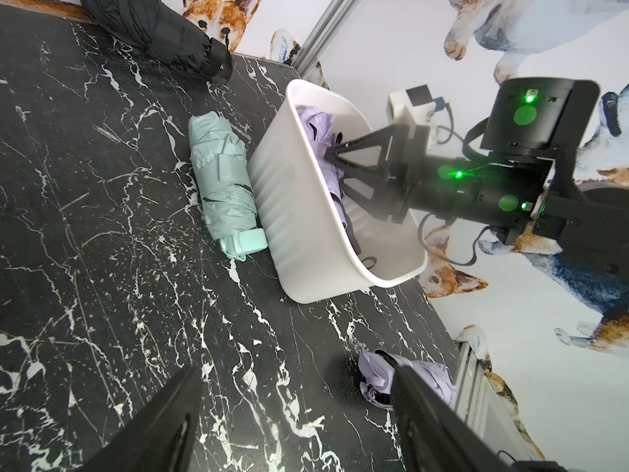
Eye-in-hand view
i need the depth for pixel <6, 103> Looks like 8.6 inches.
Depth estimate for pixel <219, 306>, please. Somewhere near 11.0 inches.
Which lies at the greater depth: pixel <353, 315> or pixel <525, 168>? Farther: pixel <353, 315>
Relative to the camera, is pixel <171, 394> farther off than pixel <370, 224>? no
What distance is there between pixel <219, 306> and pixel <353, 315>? Close to 8.3 inches.
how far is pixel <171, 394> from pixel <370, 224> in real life That's roughly 13.8 inches.
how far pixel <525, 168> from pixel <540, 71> Approximately 12.1 inches.
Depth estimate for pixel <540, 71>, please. 16.9 inches, roughly.
